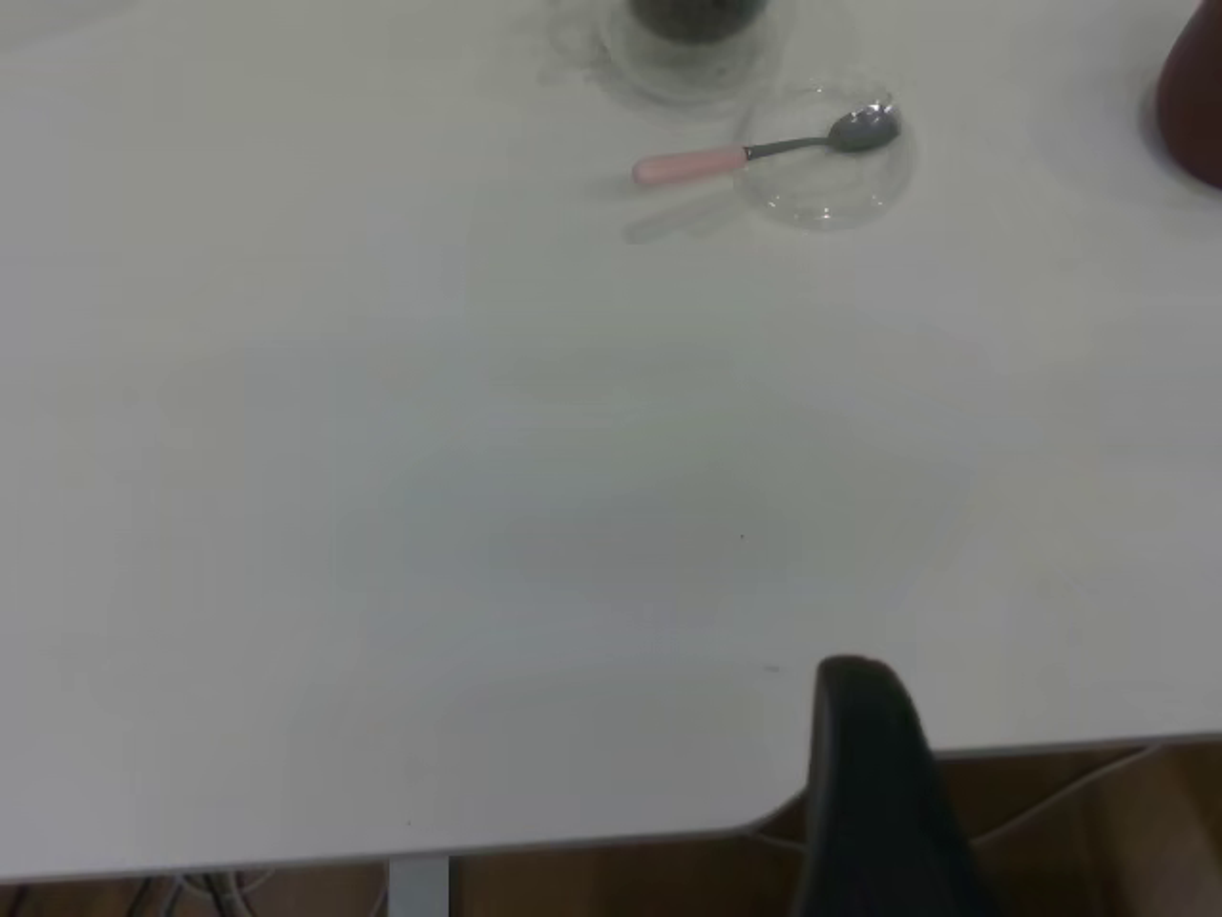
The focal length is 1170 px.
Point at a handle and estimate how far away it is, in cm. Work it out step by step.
Location: (659, 170)
Opposite edges: (632, 174), (746, 158)
Span in pixels = √((746 − 632)² + (174 − 158)²) = 115 px
Actual span ≈ 5.7 cm
Depth = focal length × actual span ÷ span in pixels = 1170 × 5.7 ÷ 115 = 58.0 cm
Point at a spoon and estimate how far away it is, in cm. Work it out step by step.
Location: (867, 128)
Opposite edges: (638, 183), (898, 120)
Span in pixels = √((898 − 638)² + (183 − 120)²) = 268 px
Actual span ≈ 13.4 cm
Depth = focal length × actual span ÷ span in pixels = 1170 × 13.4 ÷ 268 = 58.5 cm
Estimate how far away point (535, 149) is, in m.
0.594
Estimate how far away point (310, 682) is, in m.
0.482
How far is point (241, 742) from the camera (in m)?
0.473
